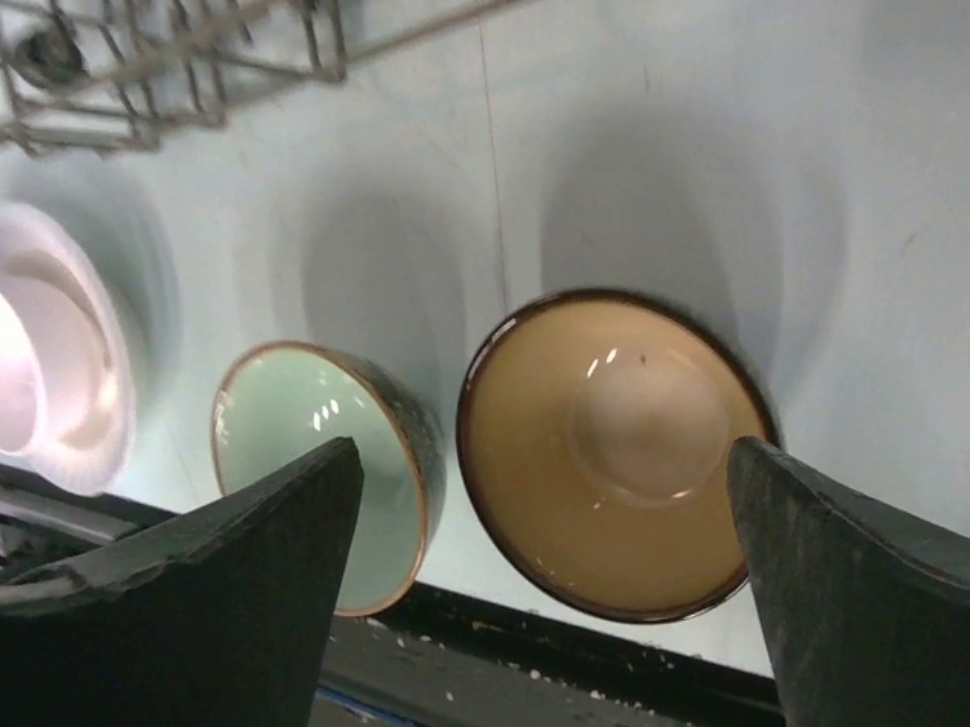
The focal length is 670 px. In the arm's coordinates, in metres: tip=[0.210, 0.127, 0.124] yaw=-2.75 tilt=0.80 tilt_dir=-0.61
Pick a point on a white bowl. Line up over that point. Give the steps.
White bowl: at (46, 361)
Spot straight below the gripper: (684, 360)
Gap right in the picture ≈ -0.353 m
Gap up in the picture ≈ -0.025 m
Picture right, in the arm's axes = (cos(yaw), sin(yaw)) = (cos(-2.75), sin(-2.75)) = (-0.924, -0.382)
Picture up, in the arm's axes = (-sin(yaw), cos(yaw)) = (0.382, -0.924)
Move = gap right · picture right + gap up · picture up = -0.353 · (-0.924, -0.382) + (-0.025) · (0.382, -0.924) = (0.317, 0.158) m
Goal = tip + move = (0.210, 0.127) + (0.317, 0.158) = (0.527, 0.285) m
Distance to move = √(0.317² + 0.158²) = 0.354 m
Lined up before moving (within 0.02 m)? 0.354 ≥ 0.02, so no
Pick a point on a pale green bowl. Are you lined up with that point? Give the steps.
Pale green bowl: at (305, 393)
Spot straight below the gripper: (684, 360)
Gap right in the picture ≈ -0.165 m
Gap up in the picture ≈ -0.026 m
Picture right, in the arm's axes = (cos(yaw), sin(yaw)) = (cos(-2.75), sin(-2.75)) = (-0.924, -0.382)
Picture up, in the arm's axes = (-sin(yaw), cos(yaw)) = (0.382, -0.924)
Move = gap right · picture right + gap up · picture up = -0.165 · (-0.924, -0.382) + (-0.026) · (0.382, -0.924) = (0.143, 0.087) m
Goal = tip + move = (0.210, 0.127) + (0.143, 0.087) = (0.353, 0.214) m
Distance to move = √(0.143² + 0.087²) = 0.167 m
Lined up (within 0.02 m)? 0.167 ≥ 0.02, so no
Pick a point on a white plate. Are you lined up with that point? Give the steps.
White plate: at (23, 245)
Spot straight below the gripper: (684, 360)
Gap right in the picture ≈ -0.404 m
Gap up in the picture ≈ 0.038 m
Picture right, in the arm's axes = (cos(yaw), sin(yaw)) = (cos(-2.75), sin(-2.75)) = (-0.924, -0.382)
Picture up, in the arm's axes = (-sin(yaw), cos(yaw)) = (0.382, -0.924)
Move = gap right · picture right + gap up · picture up = -0.404 · (-0.924, -0.382) + 0.038 · (0.382, -0.924) = (0.388, 0.119) m
Goal = tip + move = (0.210, 0.127) + (0.388, 0.119) = (0.598, 0.246) m
Distance to move = √(0.388² + 0.119²) = 0.406 m
Lined up (within 0.02 m)? 0.406 ≥ 0.02, so no
